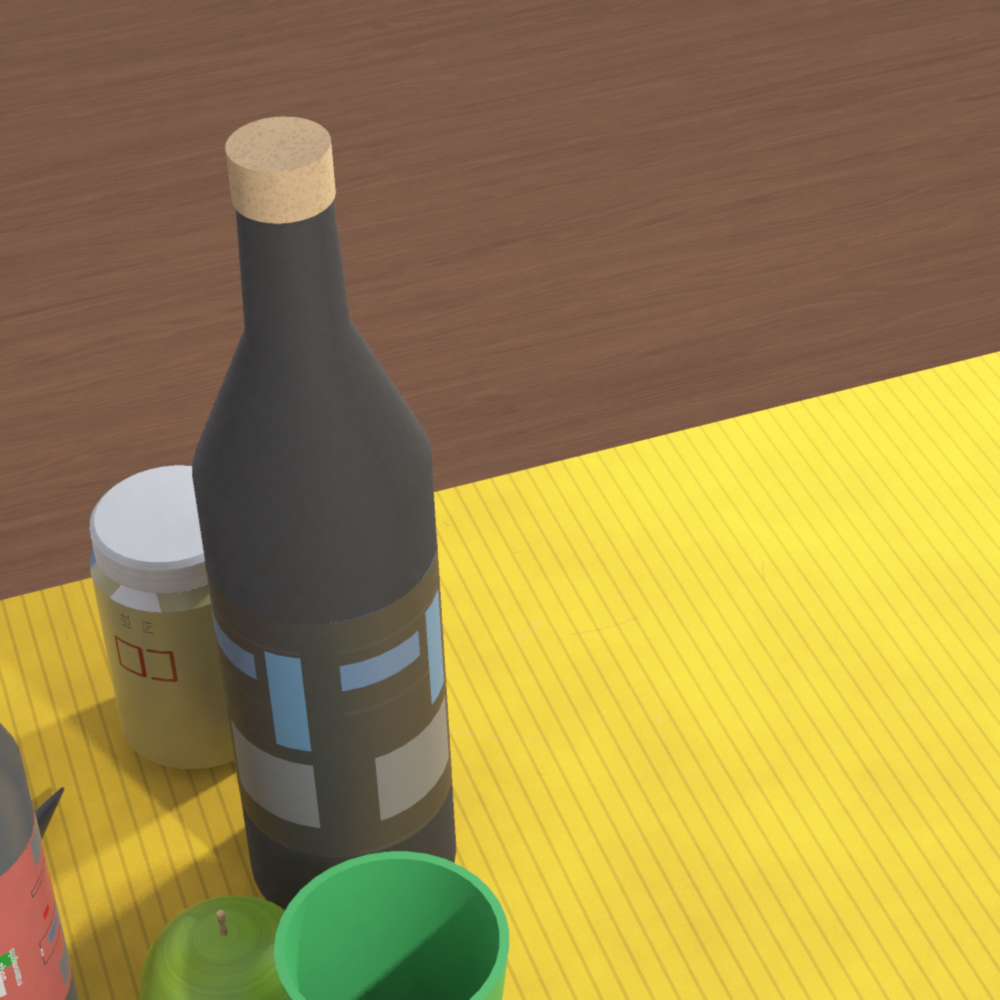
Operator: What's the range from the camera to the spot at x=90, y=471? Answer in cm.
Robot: about 204.7 cm
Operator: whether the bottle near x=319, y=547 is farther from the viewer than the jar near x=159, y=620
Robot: no
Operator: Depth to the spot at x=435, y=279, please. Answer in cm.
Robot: about 226.3 cm
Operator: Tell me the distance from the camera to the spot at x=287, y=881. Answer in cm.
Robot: about 80.4 cm
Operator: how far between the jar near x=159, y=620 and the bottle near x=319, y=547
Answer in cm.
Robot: about 14.2 cm
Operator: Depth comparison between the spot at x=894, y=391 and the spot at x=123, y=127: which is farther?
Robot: the spot at x=123, y=127
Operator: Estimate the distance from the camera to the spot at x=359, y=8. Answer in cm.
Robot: about 270.0 cm
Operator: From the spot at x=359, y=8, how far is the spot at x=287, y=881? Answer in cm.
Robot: about 202.9 cm
